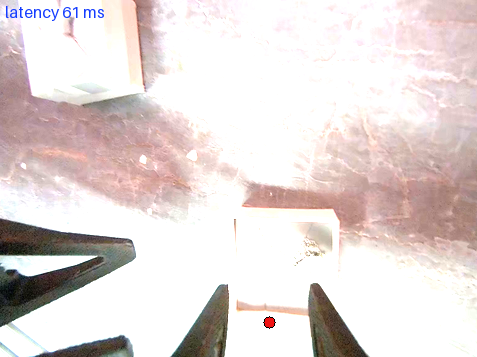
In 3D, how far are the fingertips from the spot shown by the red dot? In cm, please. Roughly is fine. 7 centimeters
